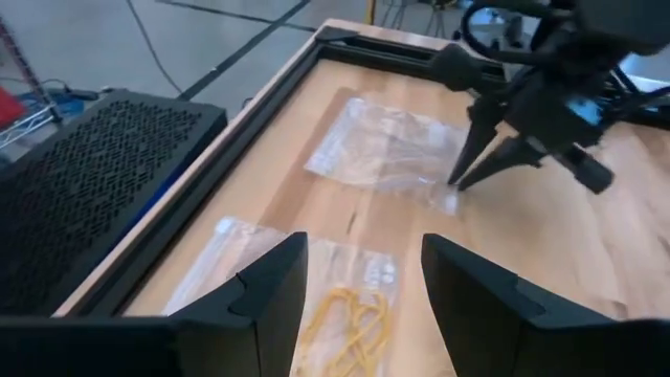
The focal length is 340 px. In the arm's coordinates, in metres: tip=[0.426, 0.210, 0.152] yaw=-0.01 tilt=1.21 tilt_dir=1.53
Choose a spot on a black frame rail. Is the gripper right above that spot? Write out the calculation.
Black frame rail: at (197, 193)
Spot straight below the gripper: below the picture
Offset right in the picture ~ -0.127 m
Offset up in the picture ~ 0.154 m
Picture right, in the arm's axes = (cos(yaw), sin(yaw)) = (cos(-0.01), sin(-0.01)) = (1.000, -0.010)
Picture up, in the arm's axes = (-sin(yaw), cos(yaw)) = (0.010, 1.000)
Move = offset right * picture right + offset up * picture up = -0.127 * (1.000, -0.010) + 0.154 * (0.010, 1.000) = (-0.125, 0.155) m
Target = tip + move = (0.426, 0.210) + (-0.125, 0.155) = (0.301, 0.365) m
Length of the move = sqrt((-0.125)**2 + 0.155**2) = 0.199 m
Lined up (within 0.02 m)? 0.199 >= 0.02, so no
